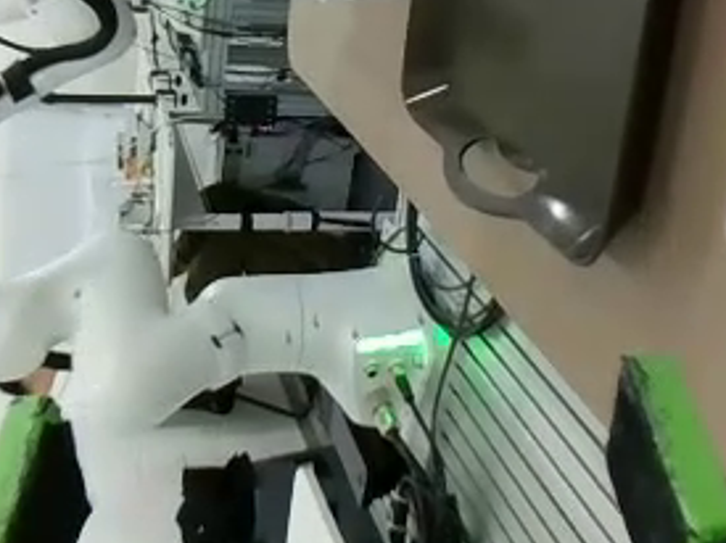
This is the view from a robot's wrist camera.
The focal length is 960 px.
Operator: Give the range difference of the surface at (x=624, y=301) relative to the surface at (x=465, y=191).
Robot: About -10.1 centimetres.
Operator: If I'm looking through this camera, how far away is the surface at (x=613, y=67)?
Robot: About 49.6 centimetres.
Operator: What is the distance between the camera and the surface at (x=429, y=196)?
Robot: About 74.1 centimetres.
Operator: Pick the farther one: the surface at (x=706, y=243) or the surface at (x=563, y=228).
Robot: The surface at (x=563, y=228).
